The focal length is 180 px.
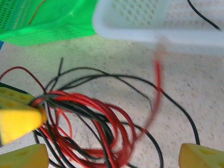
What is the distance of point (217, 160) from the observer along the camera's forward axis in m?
0.07

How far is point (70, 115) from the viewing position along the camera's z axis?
338 millimetres

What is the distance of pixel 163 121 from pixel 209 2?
18.3cm

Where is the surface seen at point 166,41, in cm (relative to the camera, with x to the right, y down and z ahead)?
(4.9, -3.9, 16.6)

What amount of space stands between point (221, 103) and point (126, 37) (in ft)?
0.45

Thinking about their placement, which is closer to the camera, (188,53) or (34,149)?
(34,149)

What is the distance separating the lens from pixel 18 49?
53.6cm

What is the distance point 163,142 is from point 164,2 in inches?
8.63

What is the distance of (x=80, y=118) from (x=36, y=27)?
0.18 meters

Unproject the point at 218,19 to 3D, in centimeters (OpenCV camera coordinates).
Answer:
(14.4, -8.7, 24.7)

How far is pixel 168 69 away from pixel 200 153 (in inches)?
7.92

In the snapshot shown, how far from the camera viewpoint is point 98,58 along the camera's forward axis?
349mm

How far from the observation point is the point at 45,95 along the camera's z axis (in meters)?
0.17

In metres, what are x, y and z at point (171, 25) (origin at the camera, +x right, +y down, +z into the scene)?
(0.092, -0.090, 0.281)

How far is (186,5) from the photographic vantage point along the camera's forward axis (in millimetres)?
280

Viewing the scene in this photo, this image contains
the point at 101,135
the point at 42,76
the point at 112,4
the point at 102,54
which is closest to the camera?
the point at 101,135

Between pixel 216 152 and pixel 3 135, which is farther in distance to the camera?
pixel 3 135

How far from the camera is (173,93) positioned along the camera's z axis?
251 mm

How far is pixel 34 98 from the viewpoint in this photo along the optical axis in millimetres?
174

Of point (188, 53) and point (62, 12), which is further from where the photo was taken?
point (62, 12)

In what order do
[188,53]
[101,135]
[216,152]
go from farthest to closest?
[188,53] → [101,135] → [216,152]

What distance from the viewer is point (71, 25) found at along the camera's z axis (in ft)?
1.05
